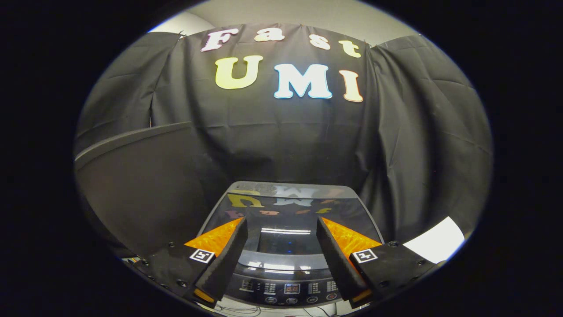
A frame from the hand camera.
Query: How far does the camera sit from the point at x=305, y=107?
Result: 79 cm
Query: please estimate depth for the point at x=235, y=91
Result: 74 cm
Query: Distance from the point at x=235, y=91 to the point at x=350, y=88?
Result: 76 cm
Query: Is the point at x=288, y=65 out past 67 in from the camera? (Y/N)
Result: N
